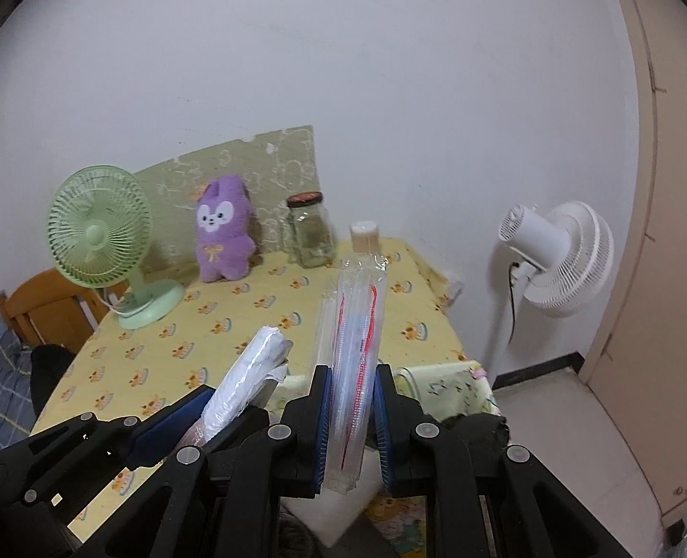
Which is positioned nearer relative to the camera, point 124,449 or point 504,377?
point 124,449

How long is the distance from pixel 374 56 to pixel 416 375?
0.626m

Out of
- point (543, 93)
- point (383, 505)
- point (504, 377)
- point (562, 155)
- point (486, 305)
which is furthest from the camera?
point (504, 377)

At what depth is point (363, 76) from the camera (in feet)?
1.723

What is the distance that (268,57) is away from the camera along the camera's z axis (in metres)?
0.487

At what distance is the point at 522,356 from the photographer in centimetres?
98.8

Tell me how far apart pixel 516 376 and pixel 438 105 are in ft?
3.522

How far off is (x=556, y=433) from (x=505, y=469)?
1.216m

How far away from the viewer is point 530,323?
0.901 meters

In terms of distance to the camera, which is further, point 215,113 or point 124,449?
point 215,113

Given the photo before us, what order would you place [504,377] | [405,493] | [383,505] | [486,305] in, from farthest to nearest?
[504,377] > [486,305] > [383,505] > [405,493]

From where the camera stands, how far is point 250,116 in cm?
54.9

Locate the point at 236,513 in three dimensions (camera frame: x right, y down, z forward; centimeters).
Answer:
(-2.4, 5.0, 4.6)

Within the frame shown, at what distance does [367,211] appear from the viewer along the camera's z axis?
672 mm

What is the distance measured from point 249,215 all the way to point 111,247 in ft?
0.976

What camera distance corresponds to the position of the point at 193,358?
0.390 m

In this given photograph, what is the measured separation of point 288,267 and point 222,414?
517 millimetres

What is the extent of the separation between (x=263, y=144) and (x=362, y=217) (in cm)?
28.0

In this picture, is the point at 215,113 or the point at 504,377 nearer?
the point at 215,113

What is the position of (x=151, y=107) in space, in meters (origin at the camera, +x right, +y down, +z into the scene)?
(-0.444, -0.407, 0.497)

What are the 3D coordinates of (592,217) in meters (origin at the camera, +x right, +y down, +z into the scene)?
(0.533, -0.145, 0.461)

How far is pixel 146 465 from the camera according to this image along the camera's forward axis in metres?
0.083

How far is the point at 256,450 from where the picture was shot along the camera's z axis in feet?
0.222
